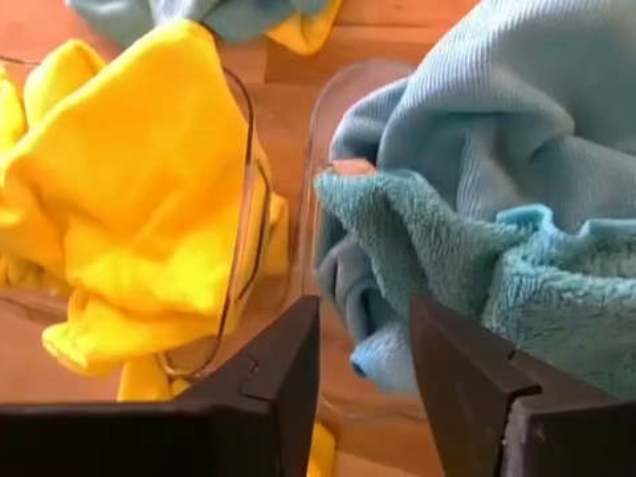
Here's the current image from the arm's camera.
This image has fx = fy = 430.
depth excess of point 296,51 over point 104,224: 0.070 m.
